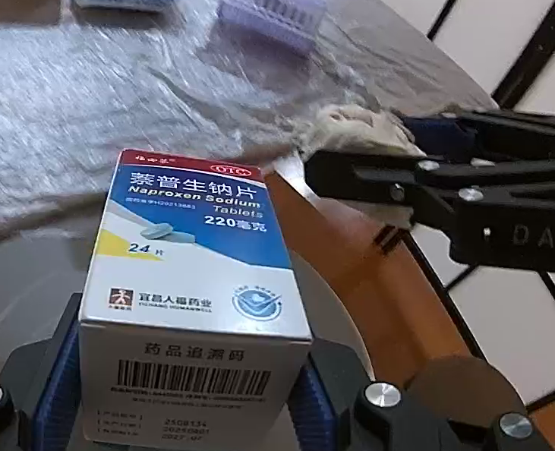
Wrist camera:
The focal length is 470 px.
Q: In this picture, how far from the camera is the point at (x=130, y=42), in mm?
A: 234 mm
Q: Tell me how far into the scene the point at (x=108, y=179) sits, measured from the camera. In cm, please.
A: 17.5 cm
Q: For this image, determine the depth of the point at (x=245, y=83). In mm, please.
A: 247 mm
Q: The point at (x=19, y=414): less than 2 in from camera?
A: No
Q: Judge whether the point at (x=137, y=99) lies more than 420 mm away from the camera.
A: No
